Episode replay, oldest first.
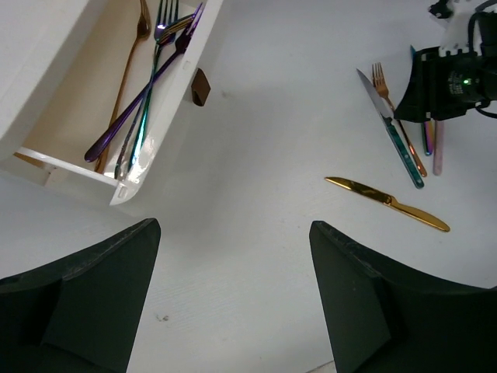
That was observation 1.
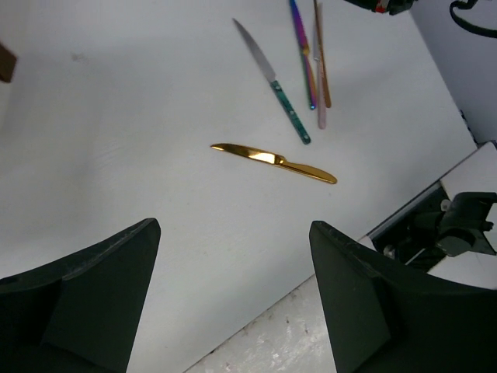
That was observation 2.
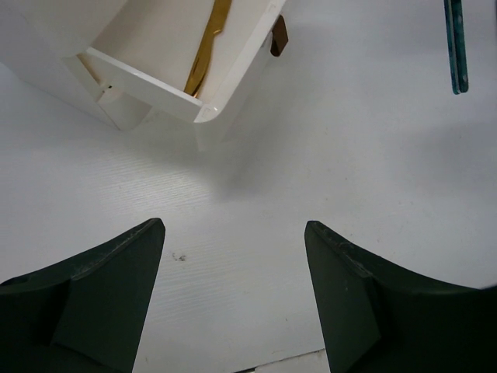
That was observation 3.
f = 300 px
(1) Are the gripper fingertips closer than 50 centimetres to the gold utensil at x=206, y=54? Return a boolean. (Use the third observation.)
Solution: True
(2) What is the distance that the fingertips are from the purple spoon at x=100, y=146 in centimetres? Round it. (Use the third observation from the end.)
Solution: 21 centimetres
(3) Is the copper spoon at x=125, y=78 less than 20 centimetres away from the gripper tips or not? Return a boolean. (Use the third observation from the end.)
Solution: False
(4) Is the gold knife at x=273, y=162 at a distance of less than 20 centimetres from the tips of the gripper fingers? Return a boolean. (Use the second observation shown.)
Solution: False
